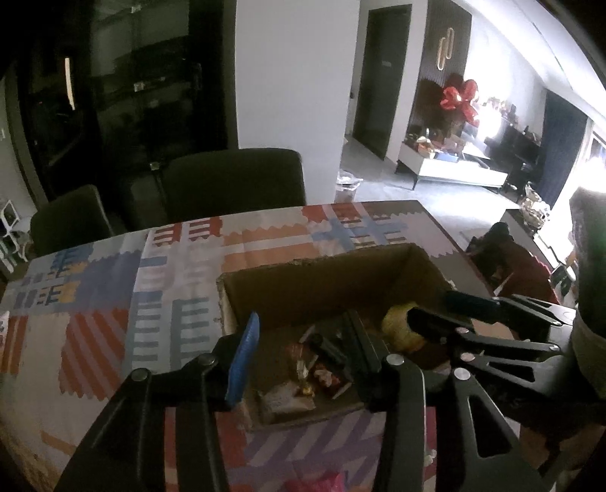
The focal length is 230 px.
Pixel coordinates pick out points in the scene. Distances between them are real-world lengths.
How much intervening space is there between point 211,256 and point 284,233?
0.523 ft

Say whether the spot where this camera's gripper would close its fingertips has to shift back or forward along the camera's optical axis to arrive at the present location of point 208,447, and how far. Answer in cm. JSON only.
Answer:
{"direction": "back", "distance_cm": 8.6}

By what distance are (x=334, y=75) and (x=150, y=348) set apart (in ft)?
4.359

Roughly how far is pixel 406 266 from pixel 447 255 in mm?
281

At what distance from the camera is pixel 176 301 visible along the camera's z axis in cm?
36.0

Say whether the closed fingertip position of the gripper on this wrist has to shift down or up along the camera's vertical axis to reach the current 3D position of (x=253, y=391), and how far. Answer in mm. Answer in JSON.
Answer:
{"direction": "down", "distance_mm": 141}

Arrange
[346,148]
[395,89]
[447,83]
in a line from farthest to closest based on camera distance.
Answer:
[346,148] → [395,89] → [447,83]

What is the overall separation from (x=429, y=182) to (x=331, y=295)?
8.770ft

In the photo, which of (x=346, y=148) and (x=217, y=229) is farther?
(x=346, y=148)

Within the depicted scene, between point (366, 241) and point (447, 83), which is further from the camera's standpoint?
point (447, 83)

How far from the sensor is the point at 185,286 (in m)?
0.383

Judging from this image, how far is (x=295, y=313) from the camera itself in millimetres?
302

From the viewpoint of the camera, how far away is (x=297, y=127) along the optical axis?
112.2cm

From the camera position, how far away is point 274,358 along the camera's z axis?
0.300 metres

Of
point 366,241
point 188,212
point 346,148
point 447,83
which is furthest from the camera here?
point 346,148

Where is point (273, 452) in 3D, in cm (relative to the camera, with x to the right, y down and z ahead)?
(-3.4, 24.8, 21.7)

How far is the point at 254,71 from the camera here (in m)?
0.829

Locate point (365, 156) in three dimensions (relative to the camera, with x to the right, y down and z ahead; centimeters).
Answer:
(82.2, -127.2, 266.6)

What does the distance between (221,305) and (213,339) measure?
0.164 meters

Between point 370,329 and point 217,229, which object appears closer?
point 370,329

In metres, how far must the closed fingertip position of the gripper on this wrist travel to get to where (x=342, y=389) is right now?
0.197

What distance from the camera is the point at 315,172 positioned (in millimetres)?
1369

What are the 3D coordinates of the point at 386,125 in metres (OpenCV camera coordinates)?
(1.066, -1.627, 2.402)

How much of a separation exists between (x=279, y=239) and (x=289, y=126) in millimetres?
917

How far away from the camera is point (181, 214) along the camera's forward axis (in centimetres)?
55.1

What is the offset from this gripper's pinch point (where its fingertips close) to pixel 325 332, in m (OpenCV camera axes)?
(0.037, 0.076, 0.198)

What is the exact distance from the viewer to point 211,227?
1.606 feet
